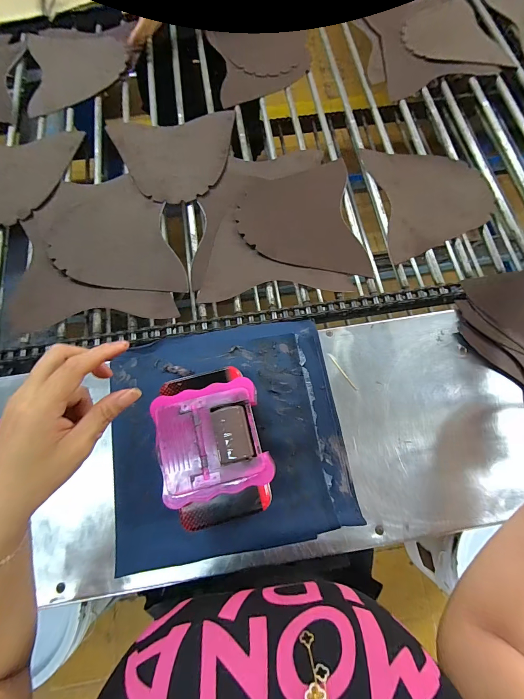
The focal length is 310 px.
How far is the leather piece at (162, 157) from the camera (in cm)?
60.1
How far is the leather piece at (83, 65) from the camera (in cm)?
68.3
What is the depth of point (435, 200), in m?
0.567
